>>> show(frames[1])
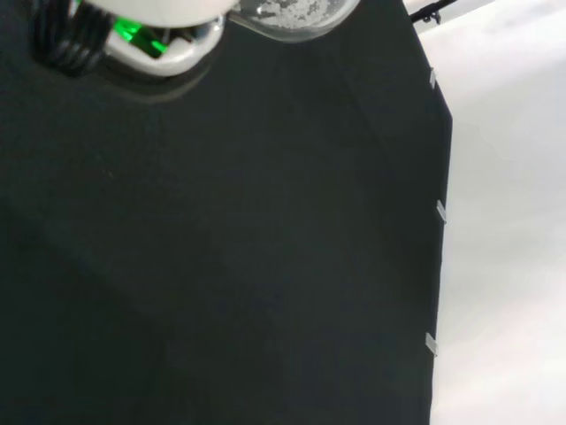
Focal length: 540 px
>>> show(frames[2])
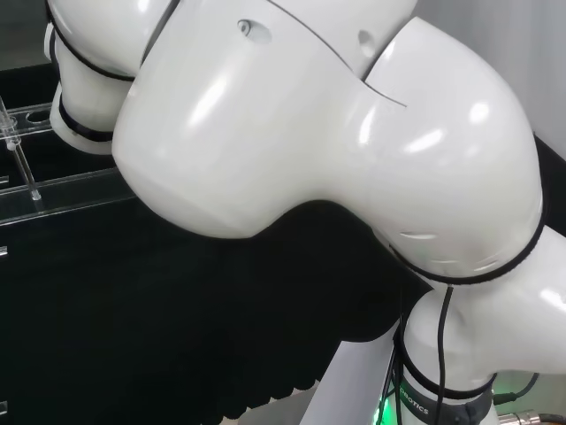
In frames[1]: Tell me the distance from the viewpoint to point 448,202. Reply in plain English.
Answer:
38.4 inches.
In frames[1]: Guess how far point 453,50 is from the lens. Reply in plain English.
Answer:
About 48.7 inches from the camera.
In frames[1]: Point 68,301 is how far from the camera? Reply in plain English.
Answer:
About 12.6 inches from the camera.
